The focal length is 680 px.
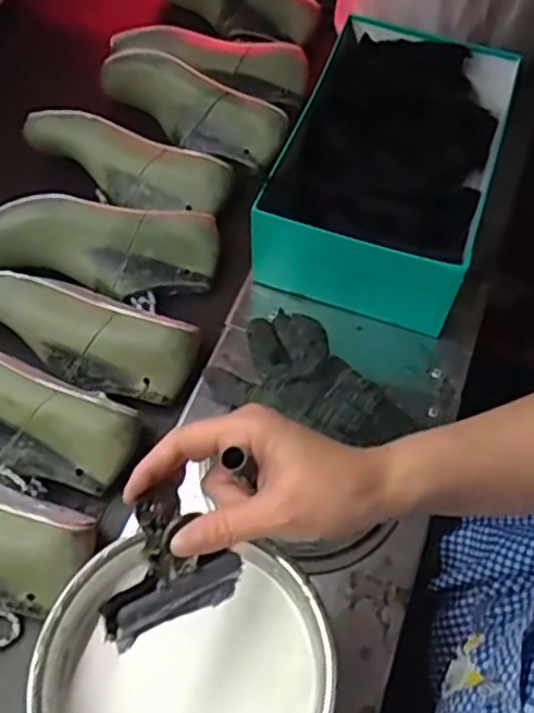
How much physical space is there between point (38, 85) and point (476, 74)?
0.546 m

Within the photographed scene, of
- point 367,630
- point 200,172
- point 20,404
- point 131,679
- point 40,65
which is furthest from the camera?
point 40,65

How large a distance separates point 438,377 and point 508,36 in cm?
38.2

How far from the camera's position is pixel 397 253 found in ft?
1.836

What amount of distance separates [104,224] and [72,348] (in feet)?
0.416

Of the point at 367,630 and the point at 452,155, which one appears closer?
the point at 367,630

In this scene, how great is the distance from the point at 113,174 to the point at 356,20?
0.303 metres

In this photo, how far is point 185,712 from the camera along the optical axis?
0.434 meters

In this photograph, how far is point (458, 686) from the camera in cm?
45.2

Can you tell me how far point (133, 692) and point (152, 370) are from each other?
26.5 cm

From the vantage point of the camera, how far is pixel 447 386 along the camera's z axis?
2.035ft

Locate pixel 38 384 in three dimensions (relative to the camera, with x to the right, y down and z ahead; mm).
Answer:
(-189, 23, 577)

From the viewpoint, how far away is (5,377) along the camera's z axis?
0.576 m

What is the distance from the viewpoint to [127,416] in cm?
57.6

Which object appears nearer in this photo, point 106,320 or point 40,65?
point 106,320

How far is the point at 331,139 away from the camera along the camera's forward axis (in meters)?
0.626

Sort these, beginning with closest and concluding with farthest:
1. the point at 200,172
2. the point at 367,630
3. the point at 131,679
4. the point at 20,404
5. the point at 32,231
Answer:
1. the point at 131,679
2. the point at 367,630
3. the point at 20,404
4. the point at 32,231
5. the point at 200,172

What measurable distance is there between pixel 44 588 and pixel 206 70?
58.4 centimetres

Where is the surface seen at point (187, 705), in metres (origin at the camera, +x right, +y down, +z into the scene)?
(-0.049, 0.216, 0.436)

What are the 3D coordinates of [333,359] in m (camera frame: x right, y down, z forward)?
(0.058, 0.003, 0.597)

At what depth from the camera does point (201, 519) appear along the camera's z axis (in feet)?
1.146

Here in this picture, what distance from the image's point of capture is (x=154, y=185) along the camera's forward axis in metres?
0.722

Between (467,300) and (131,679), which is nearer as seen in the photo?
(131,679)
